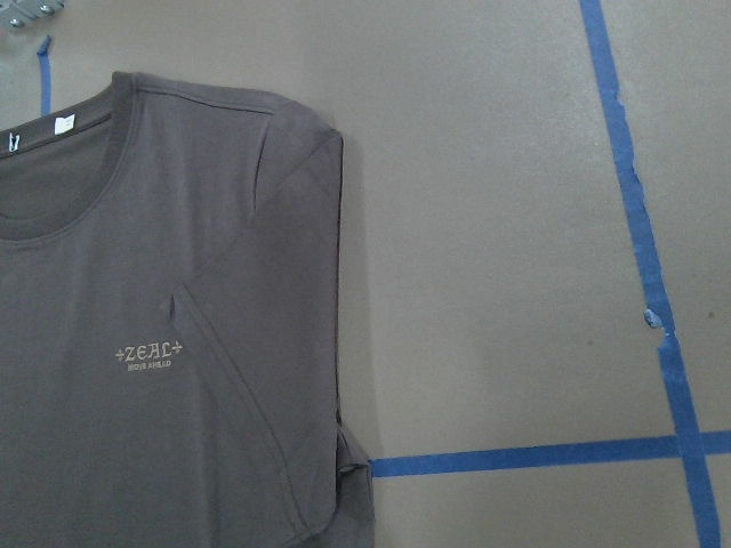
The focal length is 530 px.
Pixel (214, 348) has a depth from the camera of 33.6 cm.
The depth of pixel (354, 151) is 32.7 cm.
Pixel (640, 298) appears at a camera distance of 26.1 cm.
A straight line from pixel (691, 155) to pixel (354, 151) would be 18.2 cm long.
The photo places pixel (571, 62) at a depth of 29.0 cm.
The distance between the camera and pixel (691, 155) comes out to 26.3 cm.
